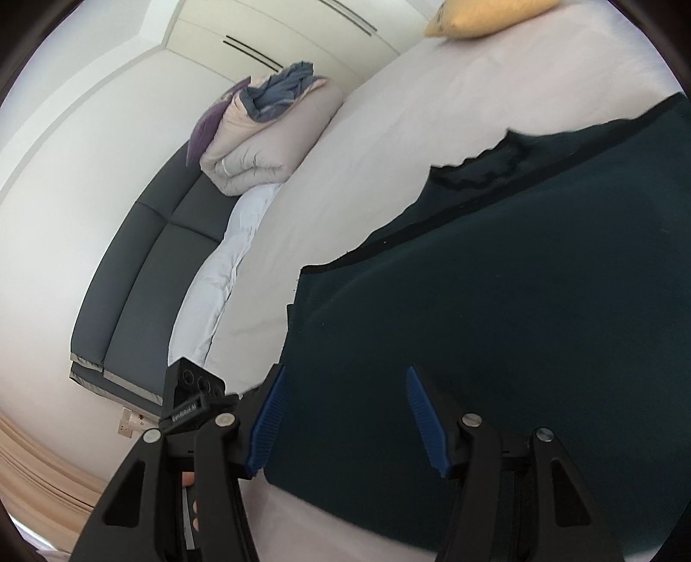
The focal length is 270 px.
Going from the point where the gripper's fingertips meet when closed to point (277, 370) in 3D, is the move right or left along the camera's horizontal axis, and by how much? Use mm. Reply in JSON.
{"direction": "left", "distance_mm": 30}

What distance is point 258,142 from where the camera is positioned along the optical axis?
0.93m

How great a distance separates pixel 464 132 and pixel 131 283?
1488 mm

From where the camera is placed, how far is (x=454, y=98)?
0.29 meters

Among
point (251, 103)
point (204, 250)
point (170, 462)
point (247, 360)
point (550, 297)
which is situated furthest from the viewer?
point (204, 250)

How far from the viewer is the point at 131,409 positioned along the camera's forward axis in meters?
0.93

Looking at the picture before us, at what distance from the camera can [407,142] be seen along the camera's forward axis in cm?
33.9

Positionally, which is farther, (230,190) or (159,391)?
(230,190)

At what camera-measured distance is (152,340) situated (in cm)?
105.5

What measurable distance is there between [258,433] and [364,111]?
0.83m

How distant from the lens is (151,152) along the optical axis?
1.24 m

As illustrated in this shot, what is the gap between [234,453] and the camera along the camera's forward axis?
0.06 m

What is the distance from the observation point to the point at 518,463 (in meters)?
0.06

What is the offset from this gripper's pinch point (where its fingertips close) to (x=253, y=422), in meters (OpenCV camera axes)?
(-0.031, 0.003, -0.053)

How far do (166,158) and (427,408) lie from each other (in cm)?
201.5

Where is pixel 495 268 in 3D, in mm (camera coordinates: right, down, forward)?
(84, -17, 132)

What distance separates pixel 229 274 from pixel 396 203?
0.80m

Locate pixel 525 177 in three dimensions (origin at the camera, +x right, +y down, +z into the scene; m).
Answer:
(0.128, -0.087, 0.143)

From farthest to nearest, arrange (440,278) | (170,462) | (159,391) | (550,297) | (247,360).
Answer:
(159,391), (247,360), (440,278), (550,297), (170,462)

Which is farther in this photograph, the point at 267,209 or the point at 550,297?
the point at 267,209

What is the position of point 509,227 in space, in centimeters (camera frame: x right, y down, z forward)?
(9.7, -4.3, 13.3)

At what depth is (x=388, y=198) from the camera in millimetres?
307

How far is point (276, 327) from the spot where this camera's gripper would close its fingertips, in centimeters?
29.3

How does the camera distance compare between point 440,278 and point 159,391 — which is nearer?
point 440,278

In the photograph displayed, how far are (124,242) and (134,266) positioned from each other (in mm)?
158

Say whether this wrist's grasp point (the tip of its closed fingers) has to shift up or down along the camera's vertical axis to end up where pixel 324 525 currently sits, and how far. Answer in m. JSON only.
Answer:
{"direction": "down", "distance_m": 0.136}

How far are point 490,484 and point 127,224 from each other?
1650 mm
